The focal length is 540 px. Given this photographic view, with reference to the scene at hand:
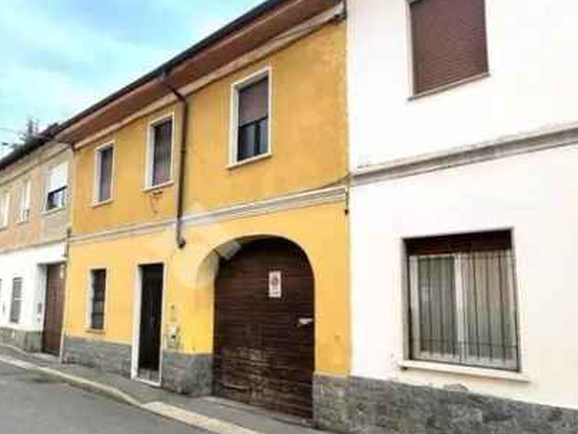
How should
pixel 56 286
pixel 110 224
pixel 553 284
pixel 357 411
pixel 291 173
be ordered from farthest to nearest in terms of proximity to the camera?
1. pixel 56 286
2. pixel 110 224
3. pixel 291 173
4. pixel 357 411
5. pixel 553 284

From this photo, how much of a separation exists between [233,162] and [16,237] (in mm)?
11012

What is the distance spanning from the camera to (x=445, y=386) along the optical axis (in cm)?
630

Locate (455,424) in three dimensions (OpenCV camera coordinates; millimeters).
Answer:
(1771, 2266, 6132)

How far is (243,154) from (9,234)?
1197cm

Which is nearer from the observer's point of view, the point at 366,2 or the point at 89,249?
the point at 366,2

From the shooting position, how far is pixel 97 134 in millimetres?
13218

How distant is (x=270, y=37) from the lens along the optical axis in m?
9.12

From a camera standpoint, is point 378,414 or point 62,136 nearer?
point 378,414

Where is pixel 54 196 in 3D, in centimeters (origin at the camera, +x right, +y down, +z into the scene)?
(-701, -65, 1520)

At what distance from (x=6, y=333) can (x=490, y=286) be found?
15.4 metres

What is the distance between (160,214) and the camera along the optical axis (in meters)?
10.9

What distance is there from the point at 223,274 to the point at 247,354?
1.58m

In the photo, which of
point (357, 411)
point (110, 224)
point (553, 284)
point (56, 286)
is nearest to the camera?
point (553, 284)

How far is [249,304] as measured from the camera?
30.4ft

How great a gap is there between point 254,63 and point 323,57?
1.59 m

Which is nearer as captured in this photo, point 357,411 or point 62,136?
point 357,411

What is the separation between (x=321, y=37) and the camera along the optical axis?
332 inches

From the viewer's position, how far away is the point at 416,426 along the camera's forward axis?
21.1 feet

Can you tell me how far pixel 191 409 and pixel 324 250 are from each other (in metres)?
3.36

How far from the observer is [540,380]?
5.72m

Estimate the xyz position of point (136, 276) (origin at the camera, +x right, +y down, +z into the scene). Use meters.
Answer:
(-3.30, 1.27, 11.14)

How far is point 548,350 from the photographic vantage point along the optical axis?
5.73 metres
